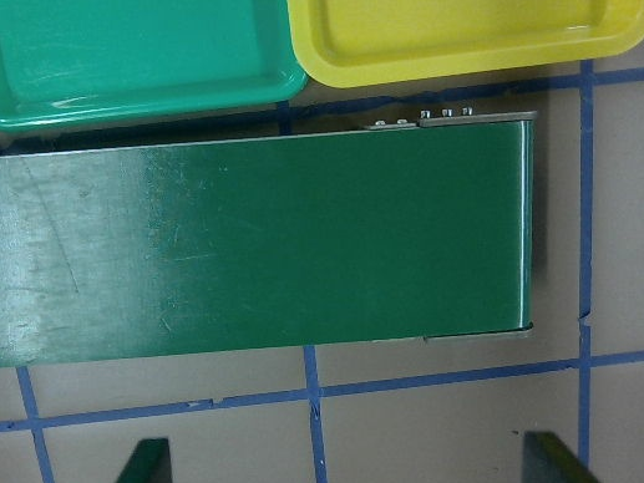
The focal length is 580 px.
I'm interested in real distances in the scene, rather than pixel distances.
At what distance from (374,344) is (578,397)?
0.624ft

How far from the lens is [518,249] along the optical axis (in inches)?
16.14

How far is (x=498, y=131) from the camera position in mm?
390

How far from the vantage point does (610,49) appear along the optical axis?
0.422 meters

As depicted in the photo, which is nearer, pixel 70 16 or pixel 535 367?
pixel 70 16

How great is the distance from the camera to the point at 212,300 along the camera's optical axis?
0.407 metres

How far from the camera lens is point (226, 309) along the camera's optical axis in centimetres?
40.9

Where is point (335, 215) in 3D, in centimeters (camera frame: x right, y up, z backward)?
(0.9, 1.8, -39.8)

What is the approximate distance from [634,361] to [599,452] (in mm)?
92

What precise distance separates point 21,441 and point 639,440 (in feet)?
1.818

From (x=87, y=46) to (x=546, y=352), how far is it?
44.9 centimetres

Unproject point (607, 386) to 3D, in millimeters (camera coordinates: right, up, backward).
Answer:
(251, -128, -520)

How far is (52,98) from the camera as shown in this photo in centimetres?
43.5

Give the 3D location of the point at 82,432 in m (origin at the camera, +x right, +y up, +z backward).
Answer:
(-0.211, -0.169, -0.503)

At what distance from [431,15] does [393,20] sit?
2.9 cm

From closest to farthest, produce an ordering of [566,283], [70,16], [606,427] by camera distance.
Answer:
[70,16] < [566,283] < [606,427]

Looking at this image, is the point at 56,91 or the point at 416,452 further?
the point at 416,452

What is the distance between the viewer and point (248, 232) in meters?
0.398

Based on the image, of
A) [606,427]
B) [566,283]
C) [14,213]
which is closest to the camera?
[14,213]

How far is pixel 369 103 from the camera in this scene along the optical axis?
45.1 cm

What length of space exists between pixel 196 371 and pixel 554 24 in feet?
1.310

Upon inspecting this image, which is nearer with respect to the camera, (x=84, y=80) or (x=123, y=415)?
(x=84, y=80)

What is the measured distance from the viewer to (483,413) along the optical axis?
519mm
